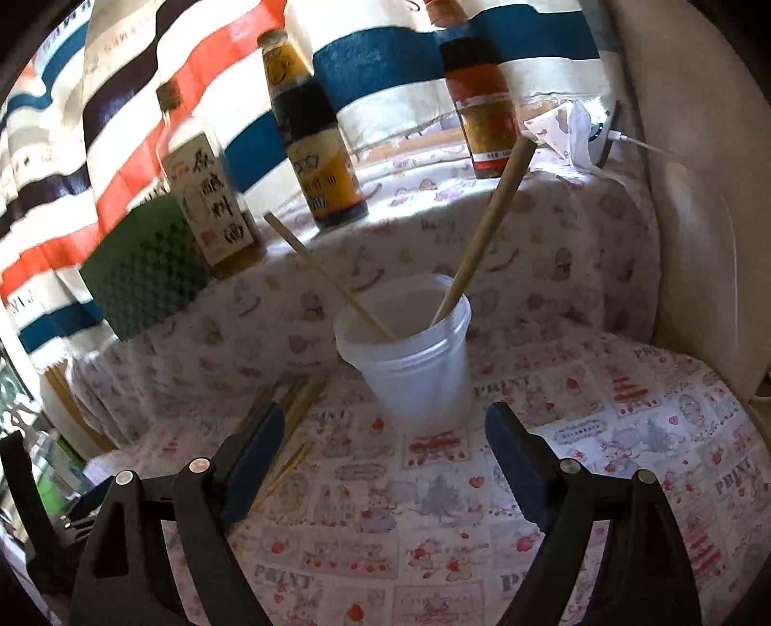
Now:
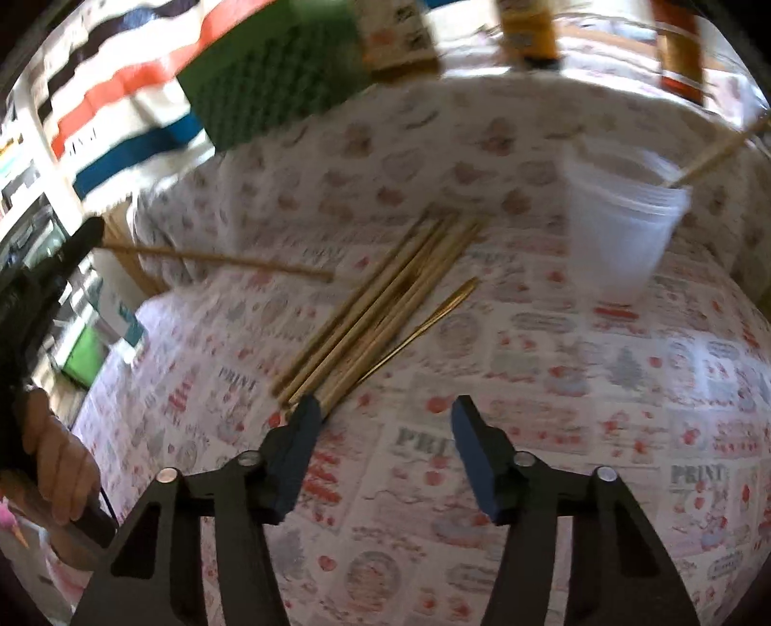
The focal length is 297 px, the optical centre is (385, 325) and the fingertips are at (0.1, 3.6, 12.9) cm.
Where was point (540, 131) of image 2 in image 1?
[345, 289]
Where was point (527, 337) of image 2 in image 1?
[345, 487]
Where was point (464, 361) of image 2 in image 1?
[296, 513]
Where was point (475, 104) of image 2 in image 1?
[285, 284]
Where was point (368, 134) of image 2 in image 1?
[217, 326]
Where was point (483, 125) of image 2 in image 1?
[296, 301]
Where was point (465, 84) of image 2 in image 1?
[275, 267]
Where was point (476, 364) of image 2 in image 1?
[304, 515]
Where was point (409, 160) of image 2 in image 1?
[251, 343]
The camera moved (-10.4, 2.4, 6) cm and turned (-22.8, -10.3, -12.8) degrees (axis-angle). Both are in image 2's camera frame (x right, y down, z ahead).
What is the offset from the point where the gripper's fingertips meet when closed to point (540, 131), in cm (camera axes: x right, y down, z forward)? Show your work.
Match in image 1: (345, 289)
Lens distortion: too large to triangulate
Depth ≈ 18.9 cm
Right of the camera ≈ 13.4 cm
Down from the camera ≈ -16.7 cm
Offset = (right, down, depth) - fingertips = (13.4, -16.7, 18.9) - (0.1, 3.6, 12.9) = (13.3, -20.3, 6.0) cm
Between the fingers? no
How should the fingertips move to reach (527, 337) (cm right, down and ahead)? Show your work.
Match in image 1: (345, 487)
Lens distortion: too large to triangulate
Depth ≈ 18.3 cm
Right of the camera ≈ 9.6 cm
Down from the camera ≈ 0.8 cm
Offset = (right, down, depth) - fingertips = (9.6, 0.8, 18.3) - (0.1, 3.6, 12.9) = (9.5, -2.8, 5.4) cm
Between the fingers? no
